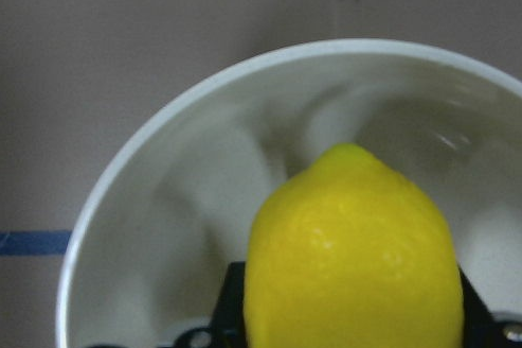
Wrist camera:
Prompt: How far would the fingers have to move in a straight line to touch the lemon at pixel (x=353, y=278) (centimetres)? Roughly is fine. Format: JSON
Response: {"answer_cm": 5}

